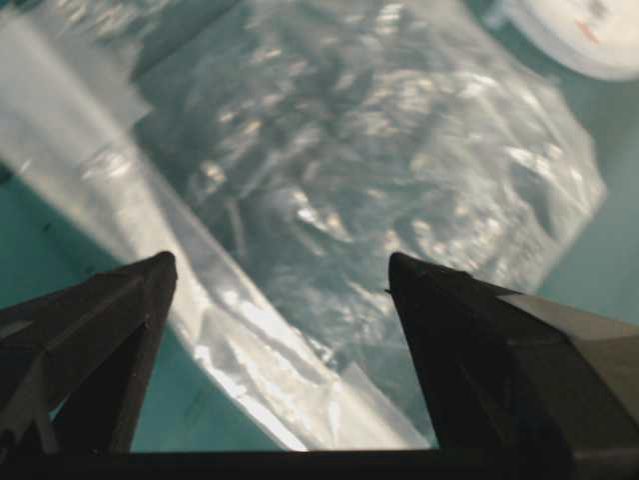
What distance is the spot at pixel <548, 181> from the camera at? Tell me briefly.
Roughly 321 mm.

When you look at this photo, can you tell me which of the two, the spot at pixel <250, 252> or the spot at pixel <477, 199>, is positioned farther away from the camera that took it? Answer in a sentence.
The spot at pixel <477, 199>, it's more distant.

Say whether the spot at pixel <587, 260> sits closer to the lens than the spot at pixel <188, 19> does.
no

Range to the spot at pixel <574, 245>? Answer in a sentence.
The camera is 322 mm from the spot at pixel <574, 245>.

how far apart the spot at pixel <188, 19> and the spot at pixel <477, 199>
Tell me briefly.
Just about 151 mm.

